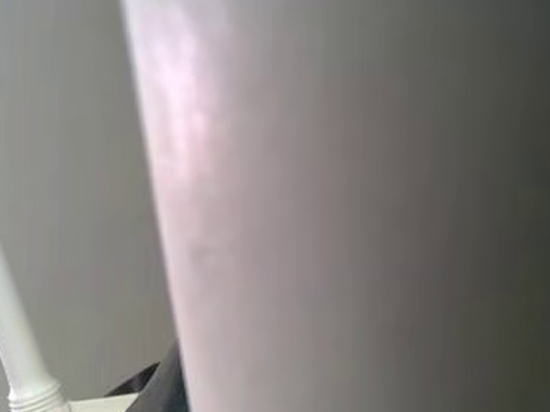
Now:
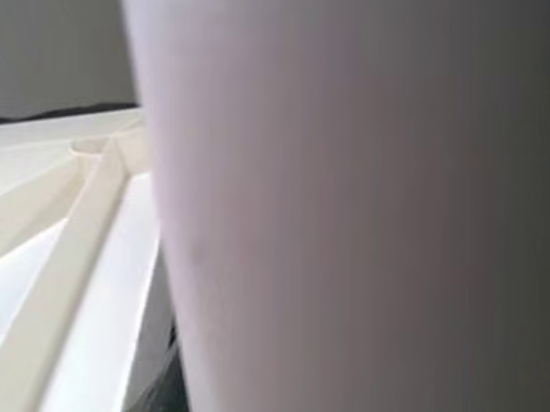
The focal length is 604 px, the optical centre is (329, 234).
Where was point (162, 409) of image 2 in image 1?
on the gripper
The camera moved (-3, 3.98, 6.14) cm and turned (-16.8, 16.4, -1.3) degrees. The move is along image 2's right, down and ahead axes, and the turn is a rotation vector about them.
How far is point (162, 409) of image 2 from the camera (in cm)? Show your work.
In image 1: it moves with the camera, so can't triangulate
Estimated depth ≈ 6.7 cm
